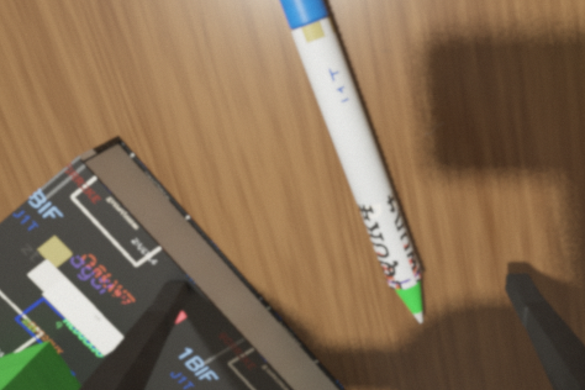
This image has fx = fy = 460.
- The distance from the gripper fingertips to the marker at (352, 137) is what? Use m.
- ~0.051 metres.
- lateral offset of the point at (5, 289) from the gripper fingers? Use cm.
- Left by 12.1 centimetres.
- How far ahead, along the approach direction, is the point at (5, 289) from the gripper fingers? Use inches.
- ~0.3 inches.
